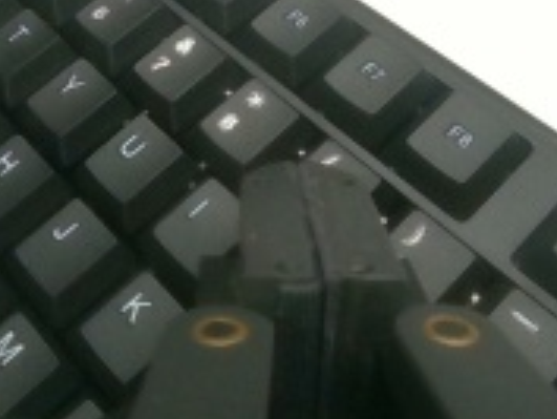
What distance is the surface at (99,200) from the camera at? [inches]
4.6 in
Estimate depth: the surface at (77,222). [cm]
11.2 cm
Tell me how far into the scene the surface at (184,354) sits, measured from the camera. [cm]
6.6 cm
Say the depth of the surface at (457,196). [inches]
4.4 in
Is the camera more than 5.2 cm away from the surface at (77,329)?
yes
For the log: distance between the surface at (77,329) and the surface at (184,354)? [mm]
46 mm
